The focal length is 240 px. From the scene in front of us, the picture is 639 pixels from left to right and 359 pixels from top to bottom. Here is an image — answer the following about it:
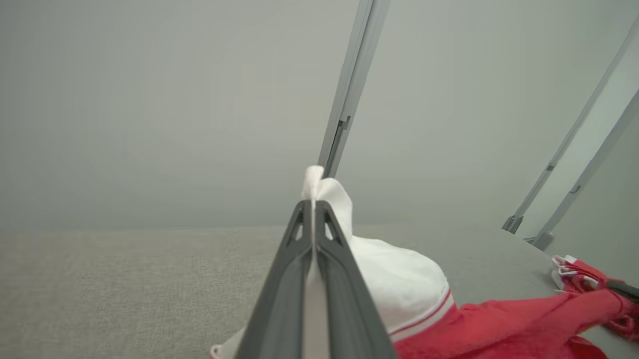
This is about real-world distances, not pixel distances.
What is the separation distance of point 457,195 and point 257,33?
34.13 inches

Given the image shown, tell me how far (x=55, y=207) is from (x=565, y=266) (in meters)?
0.954

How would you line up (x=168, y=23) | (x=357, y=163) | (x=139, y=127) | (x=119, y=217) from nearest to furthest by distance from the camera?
(x=168, y=23) → (x=139, y=127) → (x=119, y=217) → (x=357, y=163)

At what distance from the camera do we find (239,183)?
597mm

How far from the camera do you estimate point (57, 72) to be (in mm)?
382

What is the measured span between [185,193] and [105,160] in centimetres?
16.2

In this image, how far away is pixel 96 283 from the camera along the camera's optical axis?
212 mm

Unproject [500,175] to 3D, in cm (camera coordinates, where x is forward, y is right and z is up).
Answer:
(97.0, 73.2, 5.3)

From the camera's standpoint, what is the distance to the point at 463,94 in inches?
28.04

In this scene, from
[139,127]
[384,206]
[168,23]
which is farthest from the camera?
[384,206]

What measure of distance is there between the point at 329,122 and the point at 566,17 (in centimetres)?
84.1

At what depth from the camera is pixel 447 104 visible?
0.710 meters

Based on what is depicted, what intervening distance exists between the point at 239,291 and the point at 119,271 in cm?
11.9

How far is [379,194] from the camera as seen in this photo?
79.1cm

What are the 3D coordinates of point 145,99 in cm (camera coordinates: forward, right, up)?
(44.8, -33.1, 16.8)

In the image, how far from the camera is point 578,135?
3.205ft

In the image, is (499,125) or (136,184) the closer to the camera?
(136,184)

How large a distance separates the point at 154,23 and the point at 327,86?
34.6 centimetres

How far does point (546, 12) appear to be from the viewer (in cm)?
67.3

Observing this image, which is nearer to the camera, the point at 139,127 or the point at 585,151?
the point at 139,127

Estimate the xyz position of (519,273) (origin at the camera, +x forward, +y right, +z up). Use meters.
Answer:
(0.404, 0.342, -0.146)

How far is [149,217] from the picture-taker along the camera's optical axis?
0.554 meters
